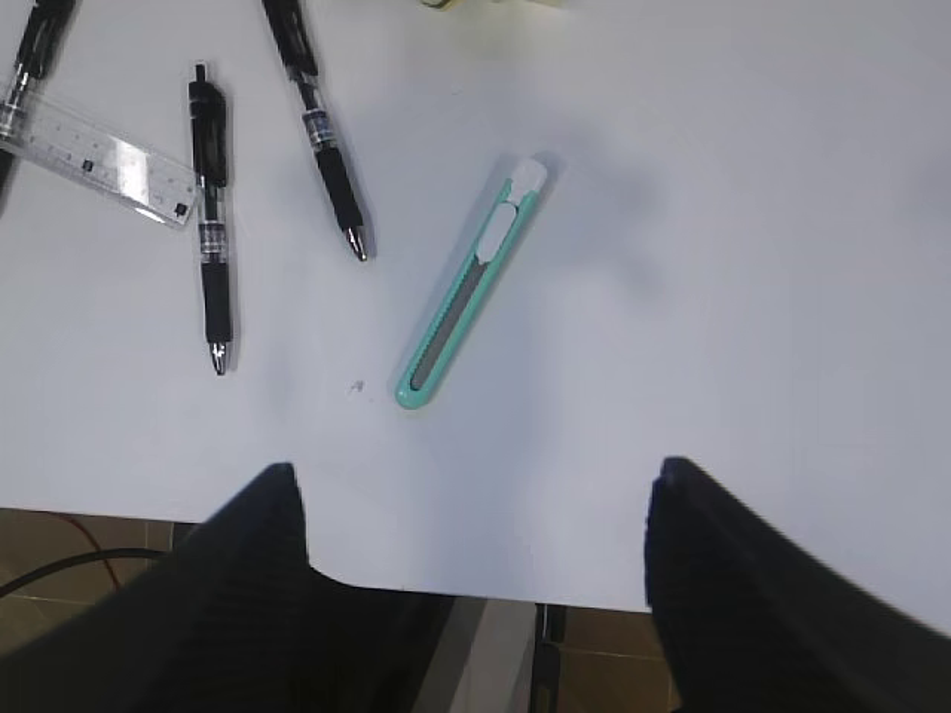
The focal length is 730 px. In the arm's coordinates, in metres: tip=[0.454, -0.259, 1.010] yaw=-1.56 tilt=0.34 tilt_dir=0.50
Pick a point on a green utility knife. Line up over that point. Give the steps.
Green utility knife: pixel (516, 201)
Spot straight below the gripper: (540, 322)
Gap right in the picture ~ -0.011 m
Gap up in the picture ~ 0.055 m
Picture right, in the arm's axes = (cos(yaw), sin(yaw)) = (cos(-1.56), sin(-1.56)) = (0.011, -1.000)
Picture up, in the arm's axes = (-sin(yaw), cos(yaw)) = (1.000, 0.011)
Move = gap right * picture right + gap up * picture up = -0.011 * (0.011, -1.000) + 0.055 * (1.000, 0.011) = (0.055, 0.012) m
Goal = tip + move = (0.454, -0.259) + (0.055, 0.012) = (0.509, -0.247) m
Length of the move = sqrt(0.055**2 + 0.012**2) = 0.056 m
Lined up already (within 0.02 m)? 0.056 >= 0.02, so no
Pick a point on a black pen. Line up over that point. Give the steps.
Black pen: pixel (37, 63)
Spot straight below the gripper: (540, 322)
Gap right in the picture ~ -0.248 m
Gap up in the picture ~ 0.124 m
Picture right, in the arm's axes = (cos(yaw), sin(yaw)) = (cos(-1.56), sin(-1.56)) = (0.011, -1.000)
Picture up, in the arm's axes = (-sin(yaw), cos(yaw)) = (1.000, 0.011)
Move = gap right * picture right + gap up * picture up = -0.248 * (0.011, -1.000) + 0.124 * (1.000, 0.011) = (0.121, 0.249) m
Goal = tip + move = (0.454, -0.259) + (0.121, 0.249) = (0.575, -0.010) m
Length of the move = sqrt(0.121**2 + 0.249**2) = 0.277 m
Lined up already (within 0.02 m)? 0.277 >= 0.02, so no
